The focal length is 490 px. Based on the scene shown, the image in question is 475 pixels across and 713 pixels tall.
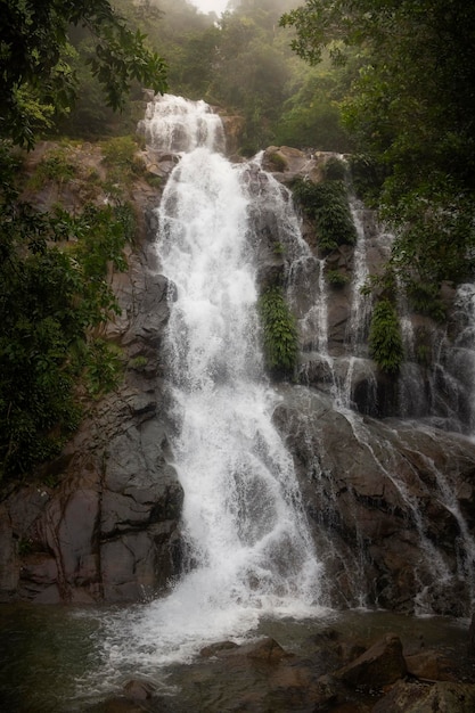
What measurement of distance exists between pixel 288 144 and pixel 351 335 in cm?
1495

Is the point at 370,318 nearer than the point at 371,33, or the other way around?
the point at 371,33

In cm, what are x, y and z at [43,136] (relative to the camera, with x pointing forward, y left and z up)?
(2067, 814, 926)

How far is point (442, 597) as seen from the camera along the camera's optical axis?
10.4 m

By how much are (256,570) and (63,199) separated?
1442cm

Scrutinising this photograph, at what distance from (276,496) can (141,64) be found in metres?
9.96

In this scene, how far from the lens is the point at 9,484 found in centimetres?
1132

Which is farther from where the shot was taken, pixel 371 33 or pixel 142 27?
pixel 142 27

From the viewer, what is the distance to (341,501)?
11.9 m

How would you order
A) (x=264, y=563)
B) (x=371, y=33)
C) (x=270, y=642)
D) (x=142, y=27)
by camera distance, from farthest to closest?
1. (x=142, y=27)
2. (x=264, y=563)
3. (x=371, y=33)
4. (x=270, y=642)

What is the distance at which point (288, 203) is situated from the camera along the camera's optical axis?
20.8 meters

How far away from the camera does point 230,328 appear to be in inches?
667

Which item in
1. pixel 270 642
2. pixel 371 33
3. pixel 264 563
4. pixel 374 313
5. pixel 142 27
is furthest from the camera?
pixel 142 27

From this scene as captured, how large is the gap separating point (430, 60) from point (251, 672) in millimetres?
10131

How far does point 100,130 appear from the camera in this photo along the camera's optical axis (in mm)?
23719

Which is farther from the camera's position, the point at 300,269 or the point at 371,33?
the point at 300,269

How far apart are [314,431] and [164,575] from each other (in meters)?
5.33

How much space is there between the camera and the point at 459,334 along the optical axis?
16.5 metres

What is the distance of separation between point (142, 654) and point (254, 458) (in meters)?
6.04

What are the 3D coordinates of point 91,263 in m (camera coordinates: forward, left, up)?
(5.96, 1.77, 1.13)

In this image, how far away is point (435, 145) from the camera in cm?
870

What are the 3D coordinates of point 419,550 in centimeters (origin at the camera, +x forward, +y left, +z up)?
(1120, -415, -442)

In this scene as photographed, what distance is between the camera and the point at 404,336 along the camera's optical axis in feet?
54.4
